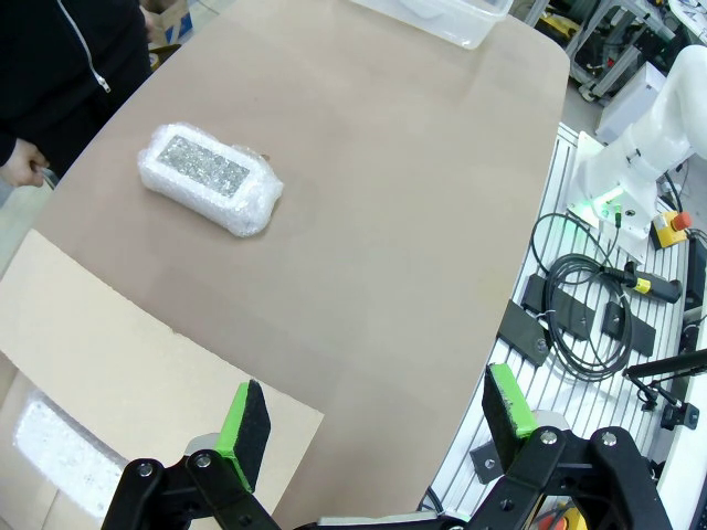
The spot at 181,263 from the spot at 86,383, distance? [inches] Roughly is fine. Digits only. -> 7
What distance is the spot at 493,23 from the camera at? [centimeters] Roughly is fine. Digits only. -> 52
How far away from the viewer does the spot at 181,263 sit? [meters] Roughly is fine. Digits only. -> 0.43
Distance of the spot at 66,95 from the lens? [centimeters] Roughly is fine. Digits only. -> 48
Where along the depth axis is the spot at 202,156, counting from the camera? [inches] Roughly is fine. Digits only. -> 16
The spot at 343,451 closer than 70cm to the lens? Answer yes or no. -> yes
